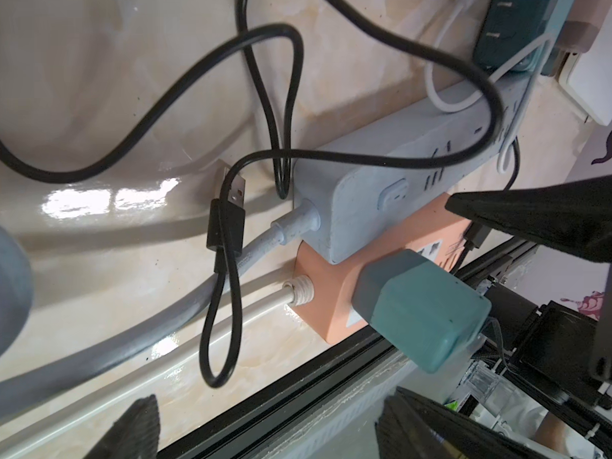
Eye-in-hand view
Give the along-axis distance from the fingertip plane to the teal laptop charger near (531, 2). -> Approx. 0.140 m.
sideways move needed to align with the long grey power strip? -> 0.041 m right or so.
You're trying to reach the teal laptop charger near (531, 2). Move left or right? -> I'm going with right.
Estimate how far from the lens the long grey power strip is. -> I'd estimate 0.139 m.
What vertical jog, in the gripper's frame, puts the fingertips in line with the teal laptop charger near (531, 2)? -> Move 0.107 m up.
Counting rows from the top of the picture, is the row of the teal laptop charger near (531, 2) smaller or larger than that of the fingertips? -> The row number is smaller for the teal laptop charger near (531, 2).
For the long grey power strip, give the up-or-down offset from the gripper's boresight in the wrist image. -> Approximately 0.036 m up.
